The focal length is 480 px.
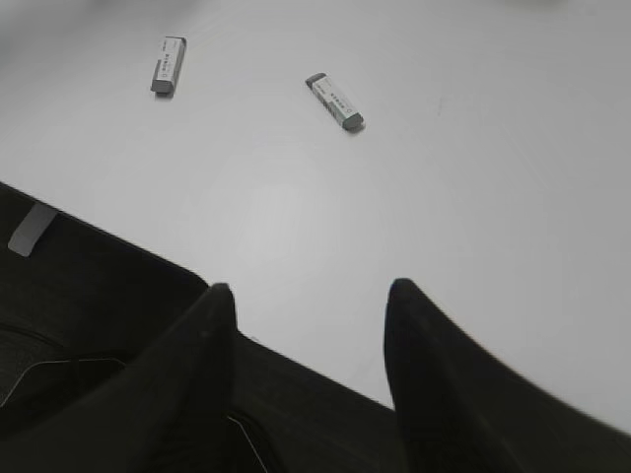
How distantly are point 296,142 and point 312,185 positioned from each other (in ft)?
0.134

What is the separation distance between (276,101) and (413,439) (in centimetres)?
33.8

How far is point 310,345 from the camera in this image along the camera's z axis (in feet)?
1.055

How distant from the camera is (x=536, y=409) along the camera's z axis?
0.225ft

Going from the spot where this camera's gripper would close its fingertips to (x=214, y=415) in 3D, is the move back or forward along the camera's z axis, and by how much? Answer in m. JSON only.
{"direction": "back", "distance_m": 0.022}

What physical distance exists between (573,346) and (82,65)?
0.437 metres

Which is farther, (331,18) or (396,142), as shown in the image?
(331,18)

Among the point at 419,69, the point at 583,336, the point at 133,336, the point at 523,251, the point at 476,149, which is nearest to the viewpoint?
the point at 583,336

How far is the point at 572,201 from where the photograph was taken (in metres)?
0.362

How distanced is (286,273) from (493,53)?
10.31 inches

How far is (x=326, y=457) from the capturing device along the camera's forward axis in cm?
94.7

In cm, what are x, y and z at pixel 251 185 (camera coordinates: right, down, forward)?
(-5.0, -2.5, 37.0)

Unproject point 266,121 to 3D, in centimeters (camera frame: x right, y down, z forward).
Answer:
(-4.1, -7.9, 39.3)

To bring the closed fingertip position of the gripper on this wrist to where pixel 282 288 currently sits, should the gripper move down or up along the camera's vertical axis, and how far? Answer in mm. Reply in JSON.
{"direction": "down", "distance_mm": 23}

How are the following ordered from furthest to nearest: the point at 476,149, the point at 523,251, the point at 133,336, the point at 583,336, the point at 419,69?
the point at 133,336, the point at 419,69, the point at 476,149, the point at 523,251, the point at 583,336

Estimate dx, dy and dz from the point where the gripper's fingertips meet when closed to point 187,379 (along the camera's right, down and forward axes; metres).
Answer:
(-0.020, 0.001, -0.042)

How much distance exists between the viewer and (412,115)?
1.292 feet

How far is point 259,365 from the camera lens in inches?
39.87

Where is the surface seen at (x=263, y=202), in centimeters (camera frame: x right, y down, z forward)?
(-4.1, -1.2, 36.4)

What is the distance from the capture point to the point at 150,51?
0.423 metres

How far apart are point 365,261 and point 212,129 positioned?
6.43 inches

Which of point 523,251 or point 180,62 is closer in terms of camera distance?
point 523,251

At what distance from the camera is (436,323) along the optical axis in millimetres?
95

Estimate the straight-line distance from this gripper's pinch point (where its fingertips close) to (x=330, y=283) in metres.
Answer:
0.218

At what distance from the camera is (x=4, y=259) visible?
1114 mm

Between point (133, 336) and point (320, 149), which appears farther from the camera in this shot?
point (133, 336)
